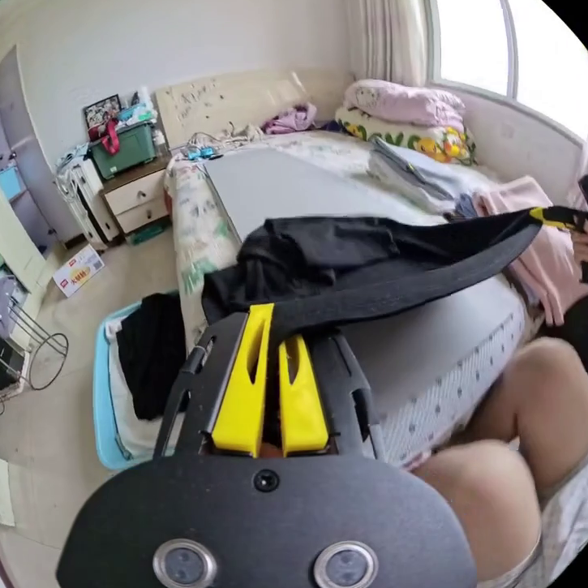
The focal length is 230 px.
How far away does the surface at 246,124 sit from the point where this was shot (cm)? 144.8
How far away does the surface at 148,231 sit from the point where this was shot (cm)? 144.5
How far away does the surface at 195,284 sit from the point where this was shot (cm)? 44.8
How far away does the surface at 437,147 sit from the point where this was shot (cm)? 102.0
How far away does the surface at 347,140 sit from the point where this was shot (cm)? 134.8
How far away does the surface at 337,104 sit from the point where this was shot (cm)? 175.9
